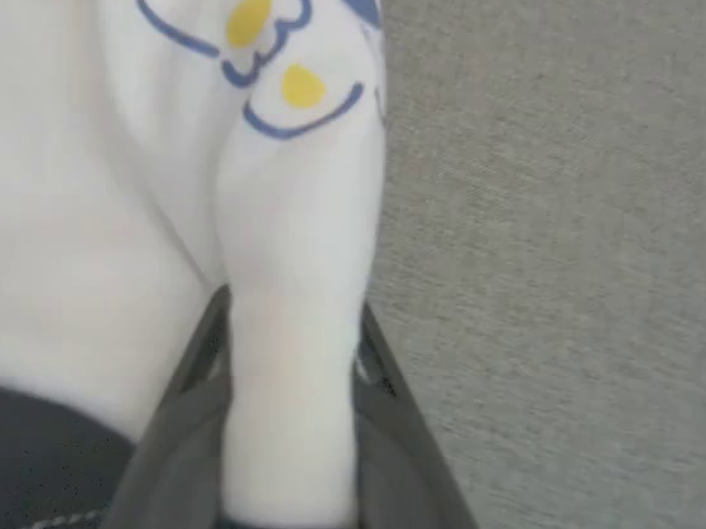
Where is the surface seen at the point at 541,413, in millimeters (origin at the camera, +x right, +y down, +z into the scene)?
(46, 37, 163)

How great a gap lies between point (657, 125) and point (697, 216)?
2.8cm

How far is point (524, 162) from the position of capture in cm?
17.7

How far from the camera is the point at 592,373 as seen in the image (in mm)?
168

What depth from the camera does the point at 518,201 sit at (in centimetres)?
17.4

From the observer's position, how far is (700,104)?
0.643 ft

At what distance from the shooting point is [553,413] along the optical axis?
0.537 feet

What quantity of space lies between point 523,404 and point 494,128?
0.075 metres

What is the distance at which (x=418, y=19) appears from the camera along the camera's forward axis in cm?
18.3

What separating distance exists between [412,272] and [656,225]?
7.0cm

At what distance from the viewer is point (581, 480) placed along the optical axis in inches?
6.36

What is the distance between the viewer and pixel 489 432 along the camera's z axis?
0.158 metres

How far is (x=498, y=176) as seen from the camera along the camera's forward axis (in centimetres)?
17.5

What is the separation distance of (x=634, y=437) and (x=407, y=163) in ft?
0.293

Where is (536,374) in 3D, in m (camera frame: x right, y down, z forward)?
(0.045, 0.028, 0.165)

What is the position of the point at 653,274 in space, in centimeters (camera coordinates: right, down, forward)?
(7.9, 0.3, 17.7)
